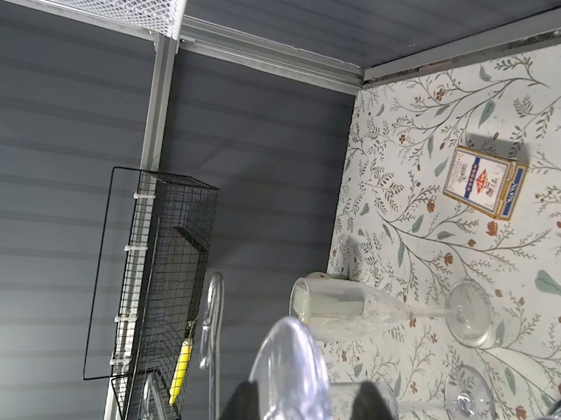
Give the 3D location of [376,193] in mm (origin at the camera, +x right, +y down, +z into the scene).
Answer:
(167, -27, 644)

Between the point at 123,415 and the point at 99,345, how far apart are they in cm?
13.6

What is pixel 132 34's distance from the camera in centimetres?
66.9

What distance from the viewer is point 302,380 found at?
10.3 cm

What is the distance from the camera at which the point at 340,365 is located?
703 mm

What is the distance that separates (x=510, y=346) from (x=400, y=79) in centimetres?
42.5

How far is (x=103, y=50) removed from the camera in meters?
0.662

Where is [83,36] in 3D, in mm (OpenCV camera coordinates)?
(-329, -276, 651)

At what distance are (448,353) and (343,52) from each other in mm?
505

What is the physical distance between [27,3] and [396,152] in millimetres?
630

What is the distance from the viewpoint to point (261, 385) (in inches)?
4.74

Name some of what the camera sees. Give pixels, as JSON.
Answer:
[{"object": "wine glass", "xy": [282, 354]}]

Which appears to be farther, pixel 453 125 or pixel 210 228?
pixel 210 228

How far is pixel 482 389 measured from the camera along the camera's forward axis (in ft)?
1.315

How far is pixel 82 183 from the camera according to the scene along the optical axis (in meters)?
0.688

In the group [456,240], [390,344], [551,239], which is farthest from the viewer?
[390,344]

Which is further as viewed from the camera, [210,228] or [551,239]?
[210,228]

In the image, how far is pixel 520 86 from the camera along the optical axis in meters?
0.386
